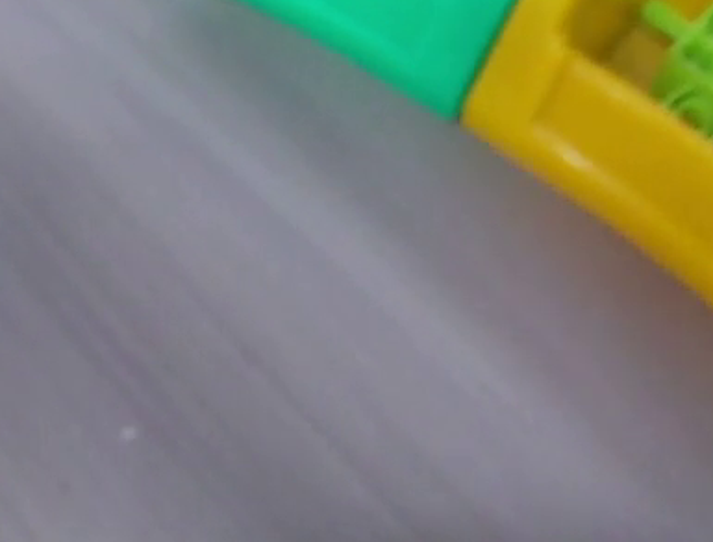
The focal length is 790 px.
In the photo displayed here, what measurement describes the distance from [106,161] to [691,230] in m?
0.149

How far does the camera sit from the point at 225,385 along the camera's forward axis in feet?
0.579

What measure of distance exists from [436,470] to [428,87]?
8.7 centimetres

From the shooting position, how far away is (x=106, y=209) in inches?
7.75

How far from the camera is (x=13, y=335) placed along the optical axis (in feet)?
0.594

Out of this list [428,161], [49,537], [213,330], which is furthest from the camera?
[428,161]

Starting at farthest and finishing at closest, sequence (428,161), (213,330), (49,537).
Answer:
(428,161), (213,330), (49,537)

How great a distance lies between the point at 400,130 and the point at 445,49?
4.1 cm

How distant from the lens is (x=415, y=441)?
17.2cm

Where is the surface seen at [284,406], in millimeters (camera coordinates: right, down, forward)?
(-17, 31, 175)

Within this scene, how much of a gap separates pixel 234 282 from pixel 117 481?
5.6cm

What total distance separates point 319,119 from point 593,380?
10.0 centimetres

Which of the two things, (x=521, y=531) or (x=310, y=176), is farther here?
(x=310, y=176)

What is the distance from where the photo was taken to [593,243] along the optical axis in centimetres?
19.6

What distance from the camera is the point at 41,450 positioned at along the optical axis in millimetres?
169

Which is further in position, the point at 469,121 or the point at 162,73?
the point at 162,73

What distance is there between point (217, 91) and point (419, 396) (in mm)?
104

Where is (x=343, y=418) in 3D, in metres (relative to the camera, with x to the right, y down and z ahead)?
(-0.003, 0.033, 0.174)

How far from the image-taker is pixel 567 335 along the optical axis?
0.184 metres

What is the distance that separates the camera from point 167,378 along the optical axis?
0.581 ft

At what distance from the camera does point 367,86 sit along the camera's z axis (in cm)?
21.6

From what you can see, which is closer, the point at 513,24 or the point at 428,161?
the point at 513,24

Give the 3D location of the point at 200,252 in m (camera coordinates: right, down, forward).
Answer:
(-0.039, -0.005, 0.192)
